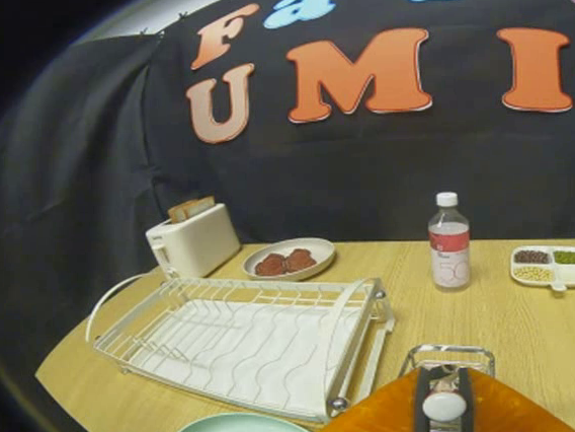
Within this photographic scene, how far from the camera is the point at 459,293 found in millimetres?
442

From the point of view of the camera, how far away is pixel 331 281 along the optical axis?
1.911 ft

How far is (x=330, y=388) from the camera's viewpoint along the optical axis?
24.7 cm

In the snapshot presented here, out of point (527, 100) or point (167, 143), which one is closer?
point (527, 100)

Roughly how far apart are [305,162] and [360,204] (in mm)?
170

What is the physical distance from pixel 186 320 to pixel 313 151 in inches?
18.65

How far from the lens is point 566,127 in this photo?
0.453m

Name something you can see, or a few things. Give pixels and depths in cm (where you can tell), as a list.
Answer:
- toaster [192,238]: 71.7 cm
- clear bottle [449,242]
- small wire basket [450,356]
- white wire dish rack [243,340]
- spoon [443,406]: 8.1 cm

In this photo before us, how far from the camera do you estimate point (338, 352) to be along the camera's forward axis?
372 millimetres

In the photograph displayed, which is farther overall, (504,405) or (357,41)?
(357,41)

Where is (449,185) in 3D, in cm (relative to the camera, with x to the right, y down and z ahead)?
(32.2, -7.9, 61.3)

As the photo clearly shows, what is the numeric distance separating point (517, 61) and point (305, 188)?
1.823 feet

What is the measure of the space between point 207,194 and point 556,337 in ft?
2.983

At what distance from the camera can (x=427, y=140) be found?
23.93 inches

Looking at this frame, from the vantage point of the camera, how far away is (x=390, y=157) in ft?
2.162

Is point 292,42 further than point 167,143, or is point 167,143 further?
point 167,143

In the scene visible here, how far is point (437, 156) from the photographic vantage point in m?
0.608

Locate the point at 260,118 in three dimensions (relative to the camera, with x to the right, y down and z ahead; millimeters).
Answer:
(-83, -266, 784)
